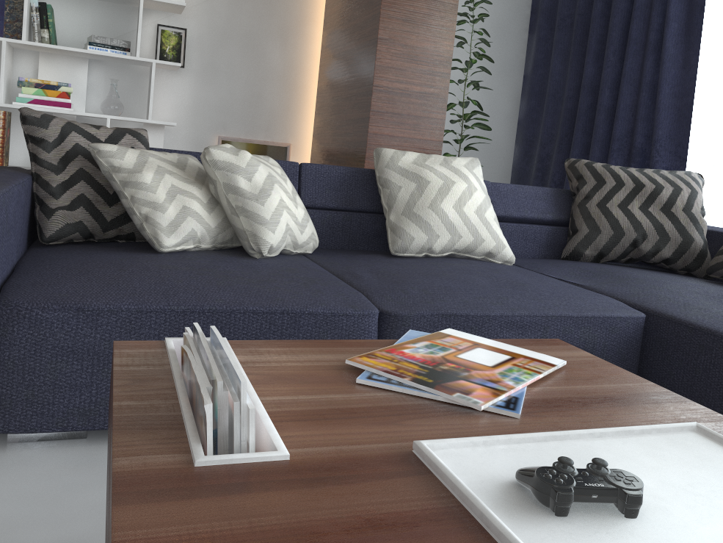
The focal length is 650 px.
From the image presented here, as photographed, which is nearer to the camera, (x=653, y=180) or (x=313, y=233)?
(x=313, y=233)

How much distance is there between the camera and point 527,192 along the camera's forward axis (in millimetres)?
2774

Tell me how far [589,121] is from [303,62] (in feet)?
6.44

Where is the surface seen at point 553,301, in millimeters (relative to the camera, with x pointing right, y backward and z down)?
(537, -1832, 83)

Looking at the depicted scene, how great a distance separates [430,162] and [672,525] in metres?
1.90

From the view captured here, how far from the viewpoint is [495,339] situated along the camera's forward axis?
3.95 feet

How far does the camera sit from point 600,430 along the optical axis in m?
0.79

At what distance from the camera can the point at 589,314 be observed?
1.77 metres

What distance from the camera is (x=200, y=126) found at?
13.9 ft

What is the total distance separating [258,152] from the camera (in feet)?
14.4

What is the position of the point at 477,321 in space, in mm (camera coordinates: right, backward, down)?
(290, -1641, 124)

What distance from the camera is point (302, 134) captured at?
176 inches

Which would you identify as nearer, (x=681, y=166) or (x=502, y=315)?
(x=502, y=315)

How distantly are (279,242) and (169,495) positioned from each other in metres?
1.42

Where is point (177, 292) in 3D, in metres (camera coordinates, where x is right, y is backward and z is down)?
(-0.41, -1.44, 0.04)

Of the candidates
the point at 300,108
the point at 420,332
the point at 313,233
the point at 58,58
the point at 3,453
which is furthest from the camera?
the point at 300,108

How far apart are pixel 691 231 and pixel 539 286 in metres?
1.01

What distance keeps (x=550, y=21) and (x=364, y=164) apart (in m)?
2.16

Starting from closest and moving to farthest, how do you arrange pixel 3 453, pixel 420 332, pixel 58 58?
pixel 420 332 → pixel 3 453 → pixel 58 58

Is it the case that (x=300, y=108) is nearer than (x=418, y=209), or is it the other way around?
(x=418, y=209)

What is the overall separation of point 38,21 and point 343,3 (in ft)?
5.81

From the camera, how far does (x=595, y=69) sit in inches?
163

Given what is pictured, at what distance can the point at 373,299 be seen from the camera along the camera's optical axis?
166cm
